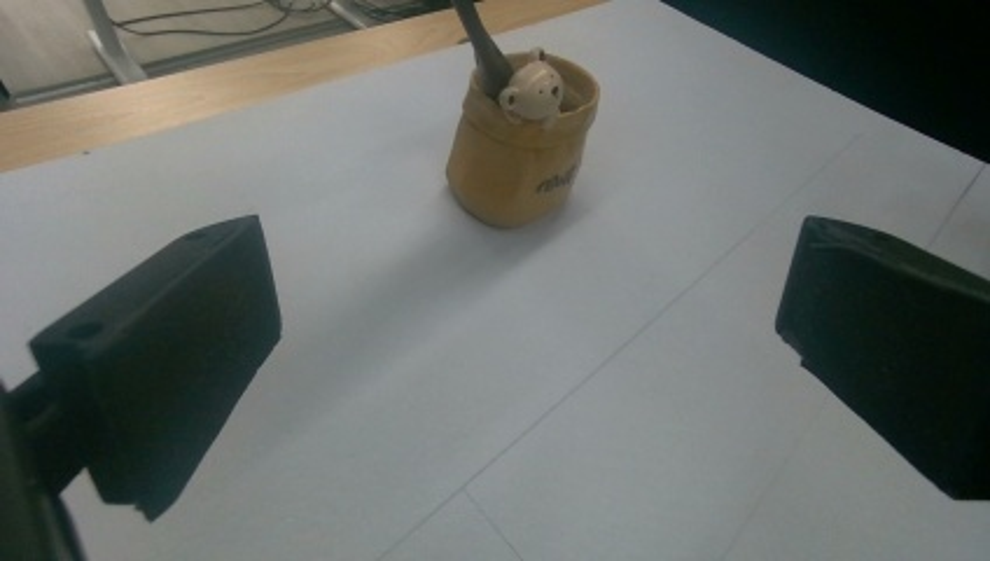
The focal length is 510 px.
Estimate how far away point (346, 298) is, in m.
0.27
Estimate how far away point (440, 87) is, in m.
0.41
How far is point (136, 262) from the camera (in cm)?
26.1
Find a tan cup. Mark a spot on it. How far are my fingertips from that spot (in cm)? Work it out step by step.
Where the fingertips would meet: pixel (517, 258), depth: about 10.8 cm
Tan cup: pixel (514, 162), depth: about 27.8 cm
Forward = object depth - fingertip depth = 27.8 - 10.8 = 17.0 cm
Right of the fingertips: about 0.6 cm
Down from the fingertips: about -6.0 cm
Straight-line distance = sqrt(forward^2 + right^2 + down^2) = sqrt(17.0^2 + 0.6^2 + (-6.0)^2) = 18.0 cm
